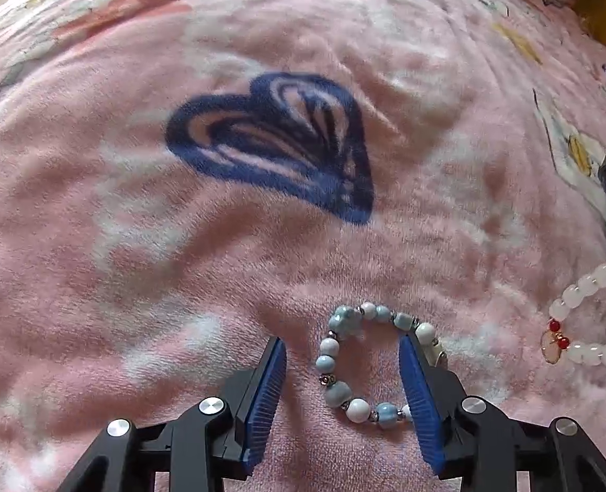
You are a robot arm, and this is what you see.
Question: what is distance of the pink blanket @ <290, 250> to the camera
A. 23 cm
B. 35 cm
C. 15 cm
D. 53 cm
Answer: C

Question: what is distance of the spot at <293, 67> to the camera
A. 90 cm
B. 20 cm
C. 43 cm
Answer: B

Question: what is distance of the spot at <567, 122> to the camera
A. 28 cm
B. 44 cm
Answer: A

